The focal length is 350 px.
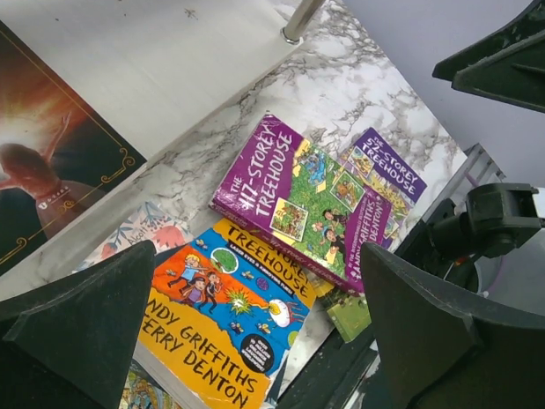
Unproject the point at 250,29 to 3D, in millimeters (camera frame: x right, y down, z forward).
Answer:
(-29, -227, 448)

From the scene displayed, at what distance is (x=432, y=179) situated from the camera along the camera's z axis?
620 mm

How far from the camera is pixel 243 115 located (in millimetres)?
473

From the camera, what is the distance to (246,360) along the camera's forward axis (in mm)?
267

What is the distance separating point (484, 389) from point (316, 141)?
47.3 cm

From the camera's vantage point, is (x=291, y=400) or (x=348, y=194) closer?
(x=291, y=400)

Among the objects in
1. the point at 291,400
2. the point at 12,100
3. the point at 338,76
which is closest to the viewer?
the point at 12,100

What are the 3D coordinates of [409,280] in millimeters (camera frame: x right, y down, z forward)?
(39, 22, 98)

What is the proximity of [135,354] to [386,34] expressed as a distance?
750 mm

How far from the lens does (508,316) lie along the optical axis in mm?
69

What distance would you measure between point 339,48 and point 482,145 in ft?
1.208

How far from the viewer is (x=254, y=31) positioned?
449mm

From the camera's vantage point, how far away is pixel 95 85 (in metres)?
0.316

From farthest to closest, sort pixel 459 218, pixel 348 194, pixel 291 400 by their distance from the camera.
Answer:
pixel 459 218
pixel 348 194
pixel 291 400

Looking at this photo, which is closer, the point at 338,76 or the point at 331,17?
the point at 338,76

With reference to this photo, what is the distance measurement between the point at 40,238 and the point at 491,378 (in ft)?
0.896

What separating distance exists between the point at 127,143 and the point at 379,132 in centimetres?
44.4

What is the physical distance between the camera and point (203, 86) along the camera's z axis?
376 mm

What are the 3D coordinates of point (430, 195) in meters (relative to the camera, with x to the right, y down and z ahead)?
(0.276, -0.016, 0.598)

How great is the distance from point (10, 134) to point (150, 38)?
179 millimetres

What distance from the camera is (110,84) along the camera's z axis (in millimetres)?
324

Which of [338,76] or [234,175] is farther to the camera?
[338,76]

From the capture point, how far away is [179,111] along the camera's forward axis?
34.9cm
